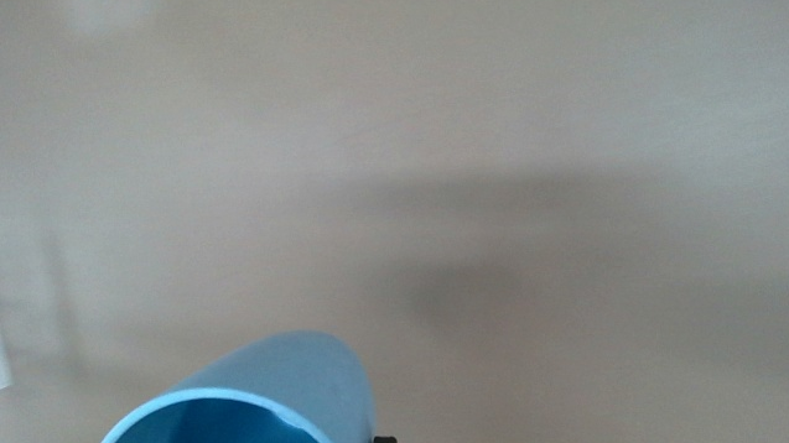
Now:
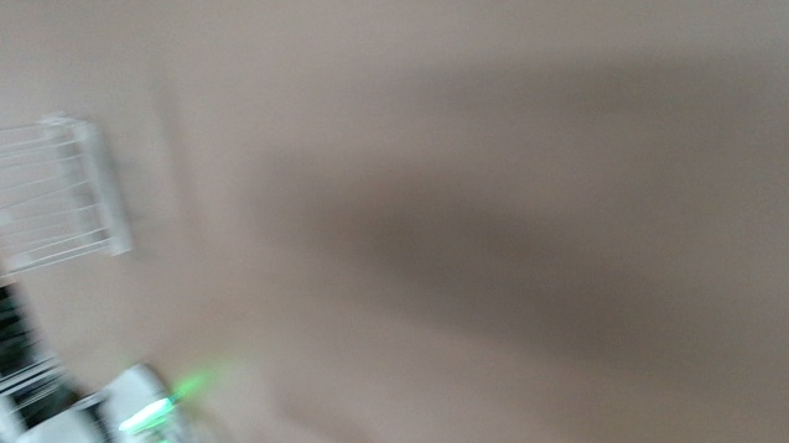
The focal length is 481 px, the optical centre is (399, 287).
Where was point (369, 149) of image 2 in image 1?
[228, 289]
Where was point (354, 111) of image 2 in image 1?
[214, 258]
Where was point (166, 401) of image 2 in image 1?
out of view
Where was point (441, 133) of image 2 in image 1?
[283, 276]
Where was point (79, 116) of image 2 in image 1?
out of view
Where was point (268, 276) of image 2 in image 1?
hidden
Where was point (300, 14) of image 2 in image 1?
[167, 181]
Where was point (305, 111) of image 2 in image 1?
[174, 258]
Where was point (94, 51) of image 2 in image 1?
out of view
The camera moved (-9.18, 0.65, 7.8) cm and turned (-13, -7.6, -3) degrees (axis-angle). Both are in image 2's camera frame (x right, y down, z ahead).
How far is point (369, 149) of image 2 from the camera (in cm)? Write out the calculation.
Match in image 1: (228, 289)
Lens distortion: small
Corrected for the turn = (228, 289) rotated by (13, 7.6, 3) degrees = (297, 173)
Shift in x = 297 - 369 = -72 px
Pixels from centre = 297 - 399 = -102 px
Depth = (focal length × move right - pixels from centre × move ahead) / shift = (481 × (-9.18) - (-102) × 7.8) / (-72) = (-4415.58 - (-795.6)) / (-72) = -3619.98 / (-72) = 50.3 cm
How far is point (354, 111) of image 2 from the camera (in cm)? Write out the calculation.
Match in image 1: (214, 258)
Lens distortion: small
Corrected for the turn = (214, 258) rotated by (13, 7.6, 3) degrees = (283, 140)
Shift in x = 283 - 354 = -71 px
Pixels from centre = 283 - 399 = -116 px
Depth = (focal length × move right - pixels from centre × move ahead) / shift = (481 × (-9.18) - (-116) × 7.8) / (-71) = (-4415.58 - (-904.8)) / (-71) = -3510.78 / (-71) = 49.4 cm
